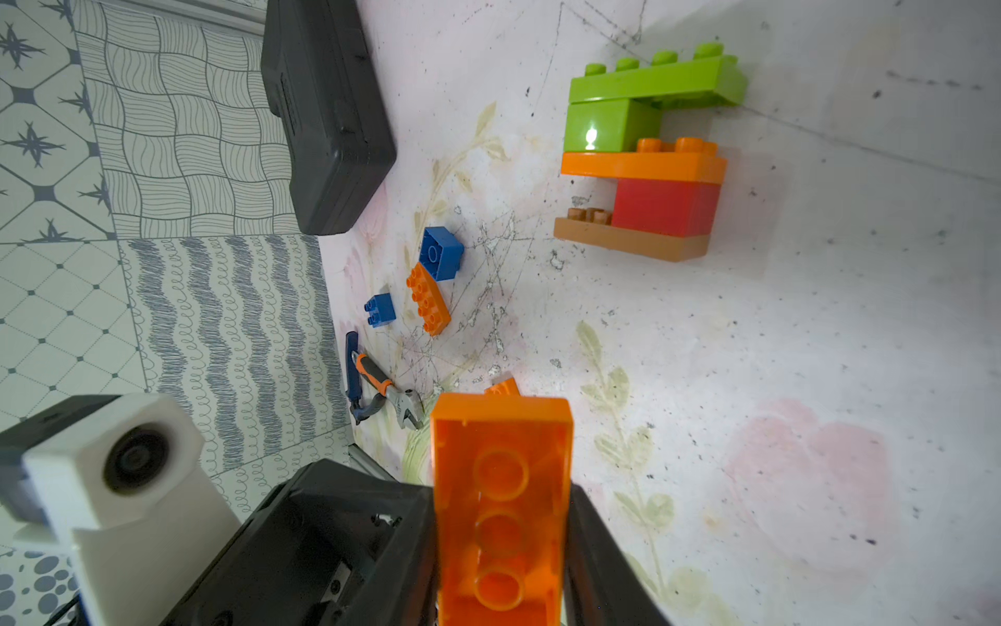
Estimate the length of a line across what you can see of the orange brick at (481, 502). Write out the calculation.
Real size ~ 3.2 cm
Edge pixels: (434, 502), (569, 502)
Apparent size = 569 - 434 = 135 px
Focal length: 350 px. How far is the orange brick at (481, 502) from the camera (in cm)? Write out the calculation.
Distance = focal length * real size / apparent size = 350 * 3.2 / 135 = 8.3 cm
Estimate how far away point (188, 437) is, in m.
0.138
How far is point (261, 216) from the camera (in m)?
0.605
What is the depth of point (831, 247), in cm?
12.8
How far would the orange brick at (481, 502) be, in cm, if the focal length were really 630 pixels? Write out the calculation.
Distance = focal length * real size / apparent size = 630 * 3.2 / 135 = 14.9 cm
